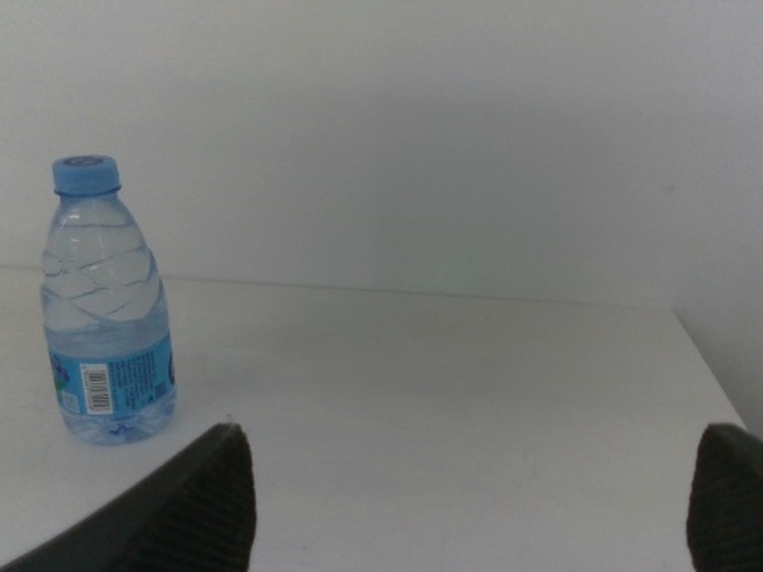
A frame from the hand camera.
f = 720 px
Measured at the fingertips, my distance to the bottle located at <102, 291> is 13 in.
